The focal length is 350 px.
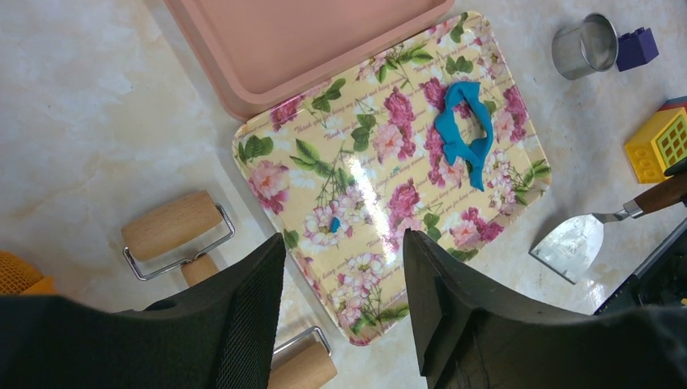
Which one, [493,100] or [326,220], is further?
[493,100]

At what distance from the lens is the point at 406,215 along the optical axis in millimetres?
334

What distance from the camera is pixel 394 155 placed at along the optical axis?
329 millimetres

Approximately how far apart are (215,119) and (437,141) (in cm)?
20.6

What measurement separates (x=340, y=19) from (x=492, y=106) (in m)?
0.190

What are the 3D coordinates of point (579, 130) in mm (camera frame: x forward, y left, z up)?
(443, -294, 82)

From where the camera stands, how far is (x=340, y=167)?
308 mm

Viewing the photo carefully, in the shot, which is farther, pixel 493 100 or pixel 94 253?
pixel 493 100

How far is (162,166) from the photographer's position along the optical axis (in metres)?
0.257

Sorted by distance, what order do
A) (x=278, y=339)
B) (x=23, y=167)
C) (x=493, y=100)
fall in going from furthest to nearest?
(x=493, y=100)
(x=278, y=339)
(x=23, y=167)

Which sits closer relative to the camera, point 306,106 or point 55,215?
point 55,215

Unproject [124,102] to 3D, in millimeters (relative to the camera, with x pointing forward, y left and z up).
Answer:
(248, 161, 66)

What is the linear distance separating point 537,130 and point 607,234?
0.608ft

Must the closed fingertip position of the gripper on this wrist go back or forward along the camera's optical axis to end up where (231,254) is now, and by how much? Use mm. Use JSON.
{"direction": "forward", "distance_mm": 126}

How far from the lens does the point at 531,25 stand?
410 mm

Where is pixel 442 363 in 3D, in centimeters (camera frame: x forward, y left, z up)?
(9.0, -2.4, -4.4)

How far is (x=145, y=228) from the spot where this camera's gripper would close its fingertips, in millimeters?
156

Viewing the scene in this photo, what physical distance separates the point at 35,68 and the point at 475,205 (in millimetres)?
379

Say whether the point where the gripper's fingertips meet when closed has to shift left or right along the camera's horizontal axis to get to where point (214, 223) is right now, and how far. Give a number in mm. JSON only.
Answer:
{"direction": "left", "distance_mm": 97}

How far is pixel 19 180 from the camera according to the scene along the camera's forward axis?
22.5cm

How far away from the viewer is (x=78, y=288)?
0.236m

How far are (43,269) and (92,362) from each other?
25.8 cm

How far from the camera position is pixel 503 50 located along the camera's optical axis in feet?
1.288

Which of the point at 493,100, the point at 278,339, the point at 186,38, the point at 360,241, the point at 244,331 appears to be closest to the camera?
the point at 244,331

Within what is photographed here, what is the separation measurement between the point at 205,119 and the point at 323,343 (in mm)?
206

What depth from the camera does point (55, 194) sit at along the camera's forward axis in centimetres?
23.2

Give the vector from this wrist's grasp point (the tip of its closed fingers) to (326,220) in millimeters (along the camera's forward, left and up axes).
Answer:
(154, 19, -3)
